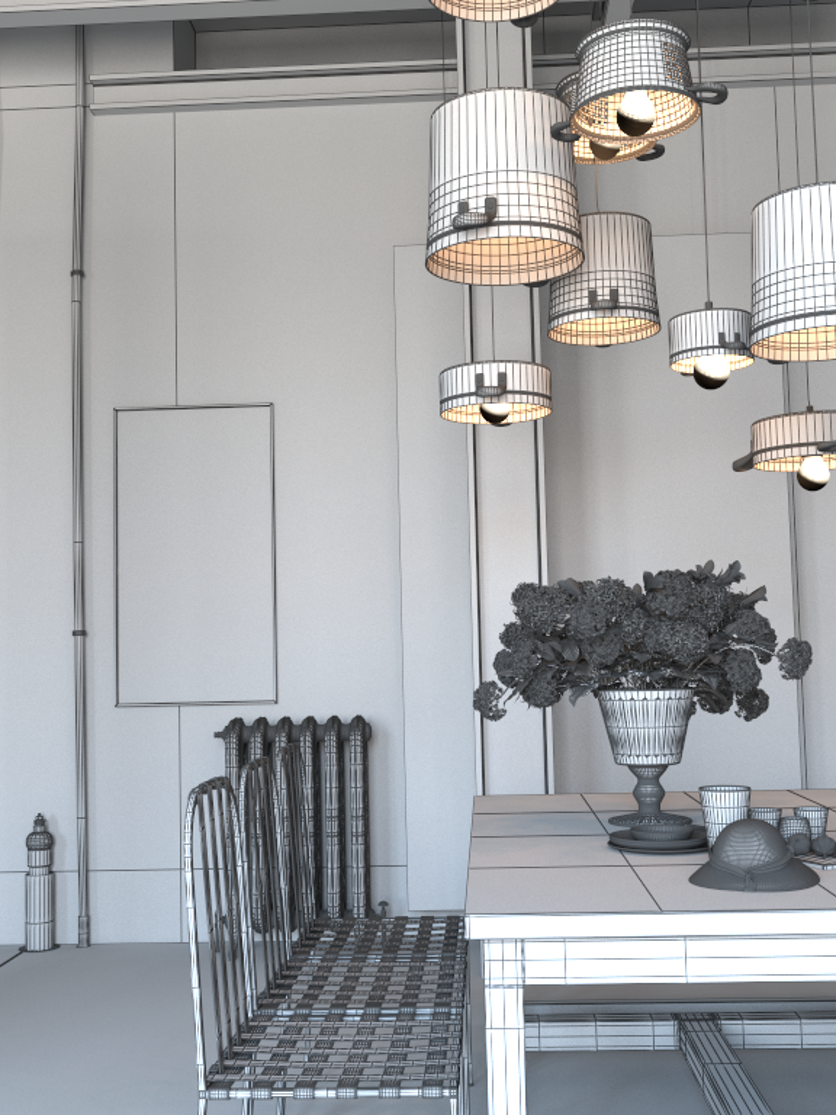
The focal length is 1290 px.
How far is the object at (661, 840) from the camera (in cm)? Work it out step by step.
Edges: (607, 841), (705, 837)
Real size ≈ 20.9 cm
Size in pixels = √((705 − 607)² + (841 − 837)²) = 98 px
Depth = focal length × real size / size in pixels = 1290 × 20.9 / 98 = 275.1 cm
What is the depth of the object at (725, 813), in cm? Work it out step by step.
Edges: (712, 785), (712, 847)
Real size ≈ 12.4 cm
Size in pixels = 847 − 785 = 62 px
Depth = focal length × real size / size in pixels = 1290 × 12.4 / 62 = 258.0 cm
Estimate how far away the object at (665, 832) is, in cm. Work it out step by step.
Edges: (630, 831), (701, 830)
Real size ≈ 15.4 cm
Size in pixels = √((701 − 630)² + (831 − 830)²) = 71 px
Depth = focal length × real size / size in pixels = 1290 × 15.4 / 71 = 279.8 cm
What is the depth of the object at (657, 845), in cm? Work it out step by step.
Edges: (607, 843), (707, 846)
Real size ≈ 21.2 cm
Size in pixels = √((707 − 607)² + (846 − 843)²) = 100 px
Depth = focal length × real size / size in pixels = 1290 × 21.2 / 100 = 273.5 cm
